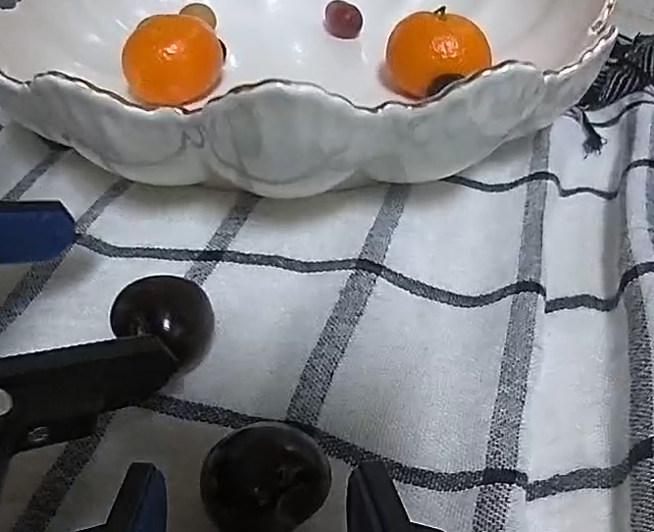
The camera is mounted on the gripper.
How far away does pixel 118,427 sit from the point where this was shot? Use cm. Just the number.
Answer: 15.1
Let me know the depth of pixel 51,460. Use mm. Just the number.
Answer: 142
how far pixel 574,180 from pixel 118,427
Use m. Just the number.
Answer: 0.193
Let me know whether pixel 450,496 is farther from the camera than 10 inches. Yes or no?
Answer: No
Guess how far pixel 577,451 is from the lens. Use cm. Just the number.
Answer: 14.3
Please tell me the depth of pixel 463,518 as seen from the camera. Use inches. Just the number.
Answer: 5.2
